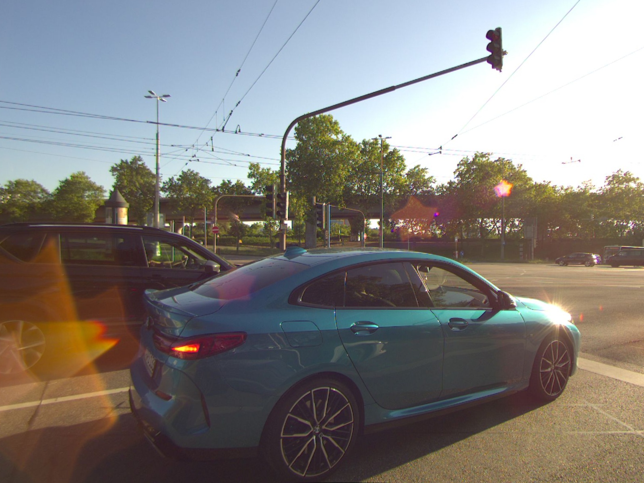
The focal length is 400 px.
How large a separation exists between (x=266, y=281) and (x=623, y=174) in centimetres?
9554

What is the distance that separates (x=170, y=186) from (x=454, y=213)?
5238 cm

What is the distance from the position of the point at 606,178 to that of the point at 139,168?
89.5 m

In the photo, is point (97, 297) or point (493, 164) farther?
point (493, 164)

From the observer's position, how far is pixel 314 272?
277 cm

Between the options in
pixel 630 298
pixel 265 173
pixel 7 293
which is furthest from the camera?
pixel 265 173

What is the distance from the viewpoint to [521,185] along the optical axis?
67023 mm

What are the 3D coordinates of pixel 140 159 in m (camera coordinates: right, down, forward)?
(-31.05, -13.55, 70.23)

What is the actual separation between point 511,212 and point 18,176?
94.4 meters

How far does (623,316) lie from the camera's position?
8182mm

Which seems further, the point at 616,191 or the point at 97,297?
the point at 616,191

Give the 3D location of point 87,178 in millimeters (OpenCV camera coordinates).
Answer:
(-44577, -11476, 78468)

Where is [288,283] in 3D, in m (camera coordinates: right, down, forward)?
(-0.22, 0.27, 2.65)

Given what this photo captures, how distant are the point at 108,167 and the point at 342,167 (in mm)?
44293

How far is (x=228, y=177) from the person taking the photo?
197 ft

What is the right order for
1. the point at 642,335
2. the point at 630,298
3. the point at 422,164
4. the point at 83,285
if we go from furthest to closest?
the point at 422,164
the point at 630,298
the point at 642,335
the point at 83,285

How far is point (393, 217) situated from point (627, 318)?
6911cm

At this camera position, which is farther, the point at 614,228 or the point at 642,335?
the point at 614,228

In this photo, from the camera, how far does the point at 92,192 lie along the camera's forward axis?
263 feet

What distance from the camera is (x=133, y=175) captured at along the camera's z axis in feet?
231

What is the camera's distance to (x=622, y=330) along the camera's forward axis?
693cm

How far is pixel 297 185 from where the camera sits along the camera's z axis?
4889 centimetres

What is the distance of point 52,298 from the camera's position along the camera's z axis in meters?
4.58
